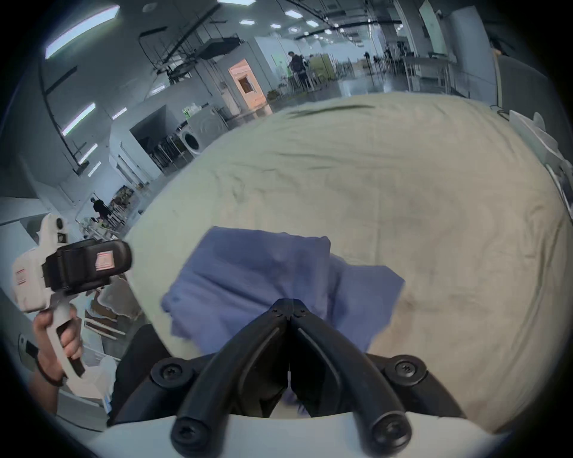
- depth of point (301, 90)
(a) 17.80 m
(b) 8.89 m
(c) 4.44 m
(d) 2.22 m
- c
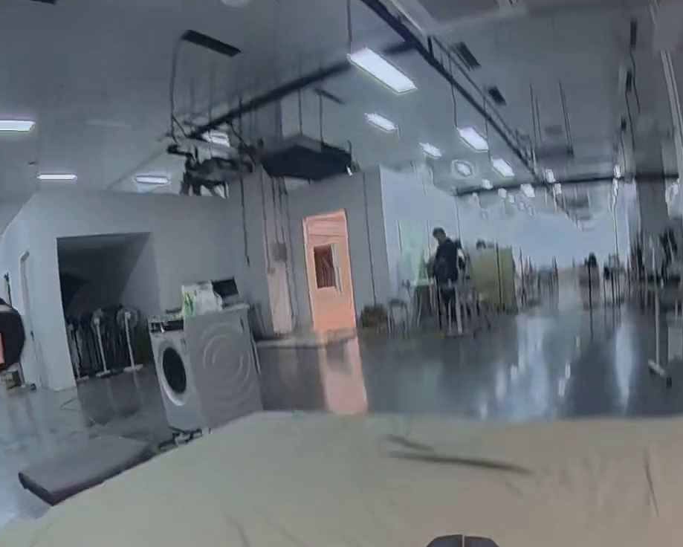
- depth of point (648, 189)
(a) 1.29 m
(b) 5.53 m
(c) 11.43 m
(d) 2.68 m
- b
